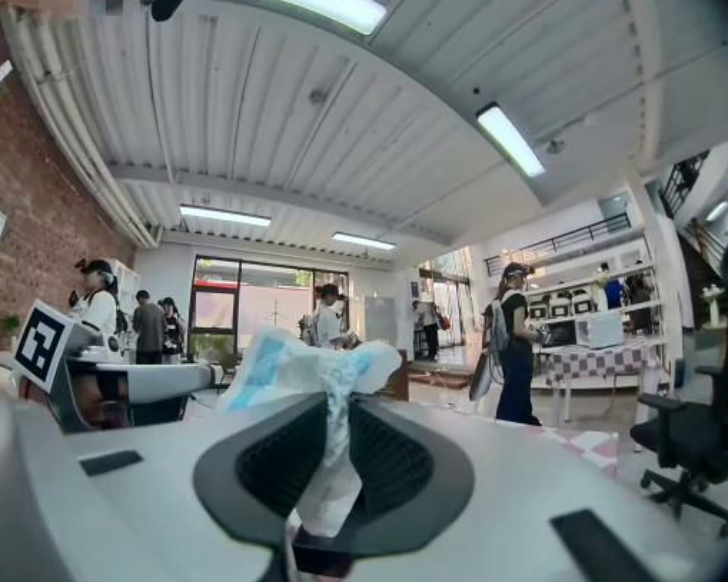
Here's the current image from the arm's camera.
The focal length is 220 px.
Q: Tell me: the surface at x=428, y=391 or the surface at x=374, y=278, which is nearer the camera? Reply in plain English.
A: The closer one is the surface at x=428, y=391.
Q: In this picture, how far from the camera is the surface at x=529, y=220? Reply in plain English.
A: The camera is 11.3 ft from the surface at x=529, y=220.
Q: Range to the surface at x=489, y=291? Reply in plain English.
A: That's 17.6 ft.
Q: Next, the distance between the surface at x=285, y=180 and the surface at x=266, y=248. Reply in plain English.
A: 6.6 ft or so.
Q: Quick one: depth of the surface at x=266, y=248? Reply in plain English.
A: Around 13.4 ft.
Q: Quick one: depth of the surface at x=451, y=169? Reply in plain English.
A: Close to 7.9 ft.
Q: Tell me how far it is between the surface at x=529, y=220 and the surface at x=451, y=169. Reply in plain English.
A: approx 7.4 ft
